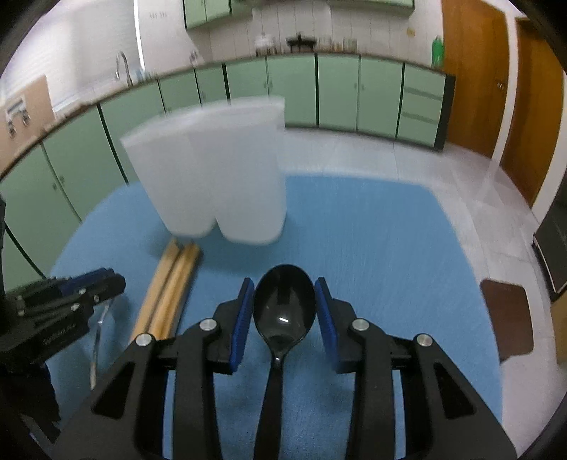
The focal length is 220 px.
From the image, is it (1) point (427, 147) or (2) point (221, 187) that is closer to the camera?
(2) point (221, 187)

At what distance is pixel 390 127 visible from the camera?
155.6 centimetres

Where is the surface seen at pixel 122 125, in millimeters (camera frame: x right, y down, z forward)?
(-1025, -673, 967)

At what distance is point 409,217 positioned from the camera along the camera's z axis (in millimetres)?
228

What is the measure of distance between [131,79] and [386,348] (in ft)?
7.14

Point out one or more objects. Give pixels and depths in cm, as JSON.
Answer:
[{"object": "black spoon", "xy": [284, 304], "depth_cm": 11.3}]

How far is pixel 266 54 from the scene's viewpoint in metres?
1.46

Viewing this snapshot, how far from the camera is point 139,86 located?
950mm

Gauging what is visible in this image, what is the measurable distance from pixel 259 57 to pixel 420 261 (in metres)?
2.10

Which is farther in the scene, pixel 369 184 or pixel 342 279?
pixel 369 184

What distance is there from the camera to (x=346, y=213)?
238 mm

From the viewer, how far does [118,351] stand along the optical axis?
0.13 m

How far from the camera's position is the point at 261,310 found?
11.2cm

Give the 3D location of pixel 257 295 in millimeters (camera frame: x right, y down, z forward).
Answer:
(-15, 35, 116)

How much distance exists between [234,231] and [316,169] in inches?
47.40

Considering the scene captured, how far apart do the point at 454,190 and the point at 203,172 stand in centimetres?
154.9

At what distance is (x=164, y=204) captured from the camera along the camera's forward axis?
0.19 meters

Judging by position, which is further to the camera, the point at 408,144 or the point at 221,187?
the point at 408,144
